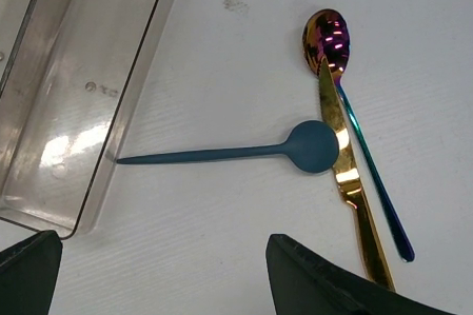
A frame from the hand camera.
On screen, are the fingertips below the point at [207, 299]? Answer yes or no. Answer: no
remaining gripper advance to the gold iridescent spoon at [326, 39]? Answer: 0.202 meters
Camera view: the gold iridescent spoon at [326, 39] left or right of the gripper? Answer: right
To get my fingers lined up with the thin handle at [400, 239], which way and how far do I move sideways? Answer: right 0.181 meters
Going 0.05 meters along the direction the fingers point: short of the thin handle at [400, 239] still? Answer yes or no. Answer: yes
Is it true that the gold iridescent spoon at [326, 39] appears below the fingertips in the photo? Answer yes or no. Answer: no
